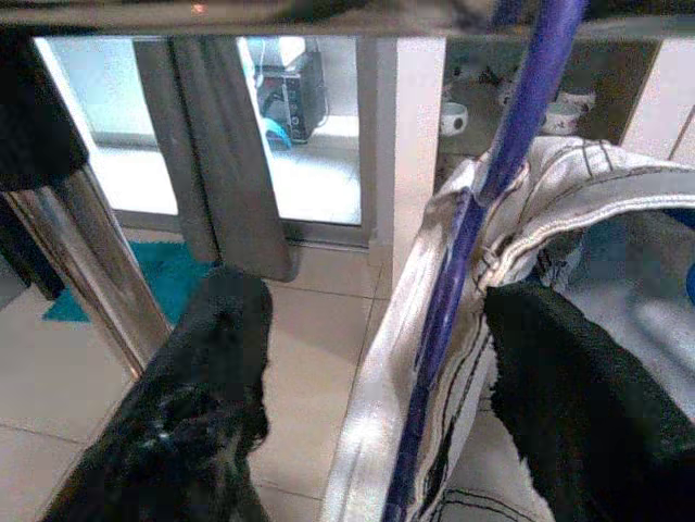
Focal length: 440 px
Question: Work out how far pixel (675, 74) is from the camera's viewpoint.
Answer: ~52.4 cm

Question: How far does pixel (472, 298) lie from the point of view of this shot?
Answer: ~10.7 cm

Question: If I'm looking through this camera, how far away is pixel (169, 135)?
Answer: ~96.3 cm

